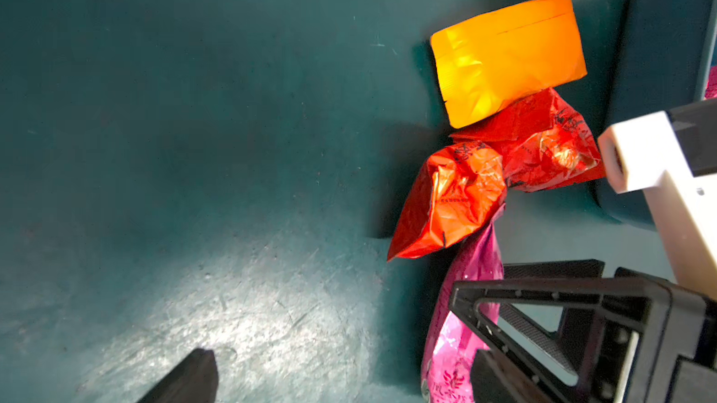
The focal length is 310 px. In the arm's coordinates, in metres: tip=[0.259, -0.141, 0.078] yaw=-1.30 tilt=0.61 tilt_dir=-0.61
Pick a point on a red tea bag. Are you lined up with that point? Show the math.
Red tea bag: pixel (540, 136)
Going straight down, the gripper lands at: (281, 291)
Offset right in the picture: about 0.136 m
Offset up in the picture: about 0.074 m
Picture right, in the arm's axes = (cos(yaw), sin(yaw)) = (cos(-1.30), sin(-1.30)) = (0.267, -0.964)
Picture up, in the arm's axes = (-sin(yaw), cos(yaw)) = (0.964, 0.267)
Move = offset right * picture right + offset up * picture up = 0.136 * (0.267, -0.964) + 0.074 * (0.964, 0.267) = (0.108, -0.111) m
New position = tip + move = (0.259, -0.141) + (0.108, -0.111) = (0.367, -0.252) m
Distance to move = sqrt(0.108^2 + (-0.111)^2) = 0.155 m
Lined up (within 0.02 m)? 0.155 >= 0.02, so no
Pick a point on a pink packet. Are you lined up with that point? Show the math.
Pink packet: pixel (452, 342)
Going straight down, the gripper lands at: (281, 291)
Offset right in the picture: about 0.085 m
Offset up in the picture: about -0.031 m
Picture right, in the arm's axes = (cos(yaw), sin(yaw)) = (cos(-1.30), sin(-1.30)) = (0.267, -0.964)
Picture up, in the arm's axes = (-sin(yaw), cos(yaw)) = (0.964, 0.267)
Move = offset right * picture right + offset up * picture up = 0.085 * (0.267, -0.964) + (-0.031) * (0.964, 0.267) = (-0.007, -0.090) m
New position = tip + move = (0.259, -0.141) + (-0.007, -0.090) = (0.252, -0.231) m
Distance to move = sqrt((-0.007)^2 + (-0.090)^2) = 0.090 m
Lined up (within 0.02 m)? 0.090 >= 0.02, so no
